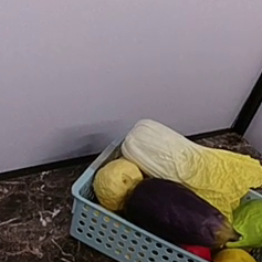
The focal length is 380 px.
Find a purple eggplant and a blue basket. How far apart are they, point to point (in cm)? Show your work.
Purple eggplant: at (175, 210), depth ≈ 44.2 cm
Blue basket: at (153, 258), depth ≈ 48.0 cm
Gap across the image ≈ 7.5 cm
Depth gap = 48.0 - 44.2 = 3.8 cm
Total distance = sqrt(gap across the image^2 + depth gap^2) = sqrt(7.5^2 + 3.8^2) = 8.4 cm
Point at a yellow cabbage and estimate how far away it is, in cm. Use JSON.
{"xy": [186, 163], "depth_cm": 51.0}
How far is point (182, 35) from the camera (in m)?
0.683
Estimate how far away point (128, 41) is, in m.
0.602
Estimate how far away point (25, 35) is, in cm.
46.2
